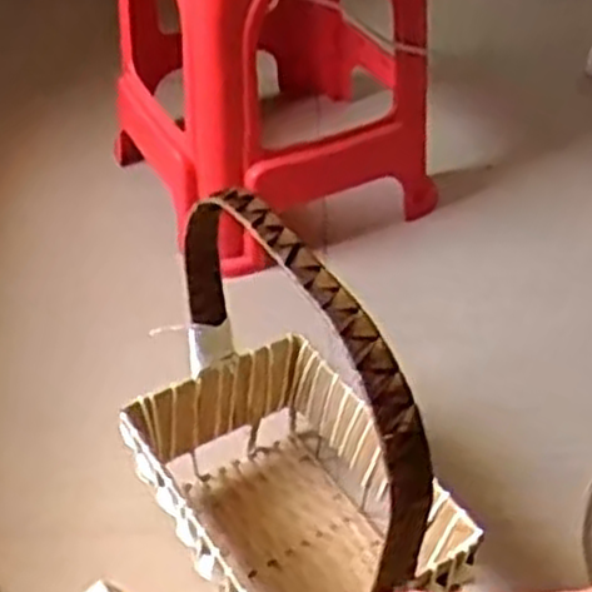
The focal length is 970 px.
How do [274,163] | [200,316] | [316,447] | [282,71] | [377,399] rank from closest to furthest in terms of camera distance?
[377,399] < [200,316] < [316,447] < [274,163] < [282,71]

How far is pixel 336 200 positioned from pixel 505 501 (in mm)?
572

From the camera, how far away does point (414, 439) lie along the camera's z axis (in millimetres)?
720

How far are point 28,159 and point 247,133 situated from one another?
0.702 metres

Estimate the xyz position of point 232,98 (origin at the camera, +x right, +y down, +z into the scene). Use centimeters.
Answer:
(-8.3, -25.8, 129.1)

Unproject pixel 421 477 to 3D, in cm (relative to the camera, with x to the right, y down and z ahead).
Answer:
(9.6, 14.0, 73.3)

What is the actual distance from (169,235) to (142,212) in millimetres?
97

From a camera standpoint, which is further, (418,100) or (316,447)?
(418,100)

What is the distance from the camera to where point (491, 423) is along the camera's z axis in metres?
1.239

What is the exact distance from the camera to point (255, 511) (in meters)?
1.104

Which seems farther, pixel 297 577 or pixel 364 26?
pixel 364 26

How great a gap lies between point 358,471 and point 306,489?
0.231 ft

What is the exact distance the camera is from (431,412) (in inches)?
48.76

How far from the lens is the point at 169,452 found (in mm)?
1103

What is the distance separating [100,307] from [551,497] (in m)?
0.798

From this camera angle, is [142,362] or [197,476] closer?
[197,476]

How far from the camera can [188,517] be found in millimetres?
941

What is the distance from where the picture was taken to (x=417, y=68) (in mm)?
1425

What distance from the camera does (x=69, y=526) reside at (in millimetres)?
1135

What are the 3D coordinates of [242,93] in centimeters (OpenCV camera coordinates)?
(-7.0, -26.4, 128.8)

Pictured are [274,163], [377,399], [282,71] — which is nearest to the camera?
[377,399]

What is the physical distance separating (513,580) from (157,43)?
1010mm

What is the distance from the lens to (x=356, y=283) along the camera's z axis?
4.829ft
